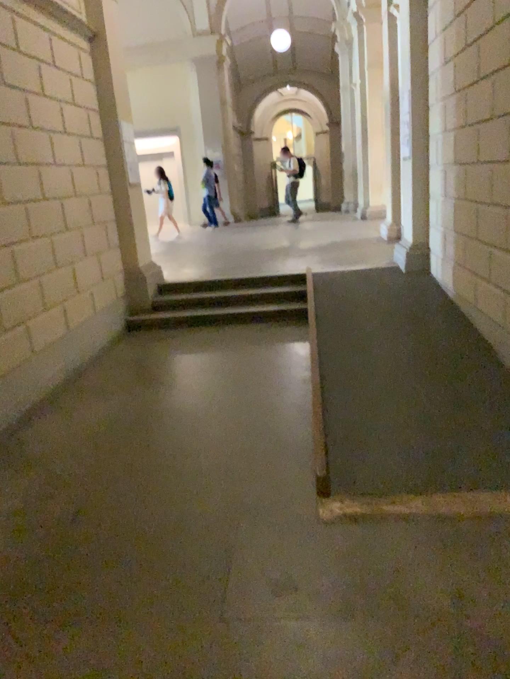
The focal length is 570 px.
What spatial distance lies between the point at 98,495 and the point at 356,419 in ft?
4.91

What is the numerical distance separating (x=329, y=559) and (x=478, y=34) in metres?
3.62

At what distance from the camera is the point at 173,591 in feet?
7.13

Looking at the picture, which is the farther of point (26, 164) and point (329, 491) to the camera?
point (26, 164)

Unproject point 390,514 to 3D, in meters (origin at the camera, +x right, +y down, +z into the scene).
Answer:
(0.60, 0.81, 2.51)

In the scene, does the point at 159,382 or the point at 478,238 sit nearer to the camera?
the point at 478,238

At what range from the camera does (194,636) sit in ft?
6.40

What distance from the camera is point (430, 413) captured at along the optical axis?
3307 mm

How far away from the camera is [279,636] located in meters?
1.92

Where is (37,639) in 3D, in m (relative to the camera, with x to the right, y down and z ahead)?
(-0.76, 1.08, 2.00)

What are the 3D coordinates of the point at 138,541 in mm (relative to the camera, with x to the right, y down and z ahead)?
(-511, 924, 2504)

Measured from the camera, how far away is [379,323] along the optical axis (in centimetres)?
477

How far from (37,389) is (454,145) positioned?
3832 millimetres

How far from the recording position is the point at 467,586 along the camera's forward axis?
2066mm

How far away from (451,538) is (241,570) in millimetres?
870

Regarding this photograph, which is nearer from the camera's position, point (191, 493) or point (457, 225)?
point (191, 493)

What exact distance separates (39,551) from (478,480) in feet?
6.68

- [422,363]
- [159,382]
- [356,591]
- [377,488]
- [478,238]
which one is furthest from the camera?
[159,382]

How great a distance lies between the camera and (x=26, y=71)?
4387mm

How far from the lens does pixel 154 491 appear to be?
292 cm

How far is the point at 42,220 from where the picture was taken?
4512 mm

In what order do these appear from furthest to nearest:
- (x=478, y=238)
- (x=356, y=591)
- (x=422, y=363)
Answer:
(x=478, y=238) > (x=422, y=363) > (x=356, y=591)

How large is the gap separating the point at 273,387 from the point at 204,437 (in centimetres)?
90
